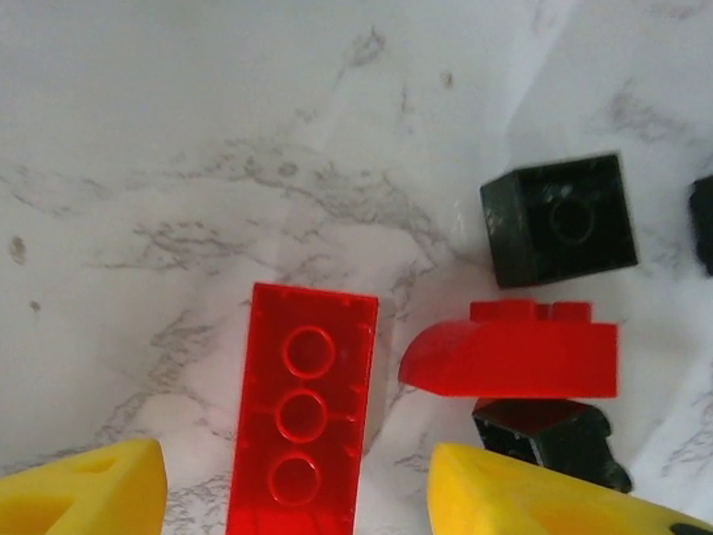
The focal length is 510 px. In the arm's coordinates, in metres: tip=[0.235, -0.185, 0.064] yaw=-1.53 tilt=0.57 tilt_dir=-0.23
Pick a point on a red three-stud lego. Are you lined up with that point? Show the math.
Red three-stud lego: at (301, 415)
Spot straight below the gripper: (276, 431)
Error right in the image: about 0.006 m
Error up in the image: about 0.004 m
Image right, in the arm's axes = (cos(yaw), sin(yaw)) = (cos(-1.53), sin(-1.53)) = (0.041, -0.999)
Image up, in the arm's axes = (-sin(yaw), cos(yaw)) = (0.999, 0.041)
Move = error right * image right + error up * image up = 0.006 * (0.041, -0.999) + 0.004 * (0.999, 0.041) = (0.004, -0.006) m
Target = tip + move = (0.235, -0.185) + (0.004, -0.006) = (0.239, -0.191) m
Distance to move = sqrt(0.004^2 + (-0.006)^2) = 0.007 m
Lined up (within 0.02 m)? 0.007 < 0.02, so yes
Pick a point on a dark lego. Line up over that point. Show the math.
Dark lego: at (543, 434)
Spot straight below the gripper: (276, 431)
Error right in the image: about 0.064 m
Error up in the image: about -0.001 m
Image right, in the arm's axes = (cos(yaw), sin(yaw)) = (cos(-1.53), sin(-1.53)) = (0.041, -0.999)
Image up, in the arm's axes = (-sin(yaw), cos(yaw)) = (0.999, 0.041)
Move = error right * image right + error up * image up = 0.064 * (0.041, -0.999) + (-0.001) * (0.999, 0.041) = (0.002, -0.064) m
Target = tip + move = (0.235, -0.185) + (0.002, -0.064) = (0.237, -0.249) m
Distance to move = sqrt(0.002^2 + (-0.064)^2) = 0.064 m
Already lined up (within 0.02 m)? 0.064 >= 0.02, so no
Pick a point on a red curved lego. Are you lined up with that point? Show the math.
Red curved lego: at (510, 359)
Spot straight below the gripper: (276, 431)
Error right in the image: about 0.056 m
Error up in the image: about 0.019 m
Image right, in the arm's axes = (cos(yaw), sin(yaw)) = (cos(-1.53), sin(-1.53)) = (0.041, -0.999)
Image up, in the arm's axes = (-sin(yaw), cos(yaw)) = (0.999, 0.041)
Move = error right * image right + error up * image up = 0.056 * (0.041, -0.999) + 0.019 * (0.999, 0.041) = (0.021, -0.055) m
Target = tip + move = (0.235, -0.185) + (0.021, -0.055) = (0.256, -0.240) m
Distance to move = sqrt(0.021^2 + (-0.055)^2) = 0.059 m
Lined up (within 0.02 m)? 0.059 >= 0.02, so no
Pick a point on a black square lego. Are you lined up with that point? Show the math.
Black square lego: at (559, 219)
Spot straight below the gripper: (276, 431)
Error right in the image: about 0.075 m
Error up in the image: about 0.055 m
Image right, in the arm's axes = (cos(yaw), sin(yaw)) = (cos(-1.53), sin(-1.53)) = (0.041, -0.999)
Image up, in the arm's axes = (-sin(yaw), cos(yaw)) = (0.999, 0.041)
Move = error right * image right + error up * image up = 0.075 * (0.041, -0.999) + 0.055 * (0.999, 0.041) = (0.058, -0.073) m
Target = tip + move = (0.235, -0.185) + (0.058, -0.073) = (0.293, -0.258) m
Distance to move = sqrt(0.058^2 + (-0.073)^2) = 0.093 m
Lined up (within 0.02 m)? 0.093 >= 0.02, so no
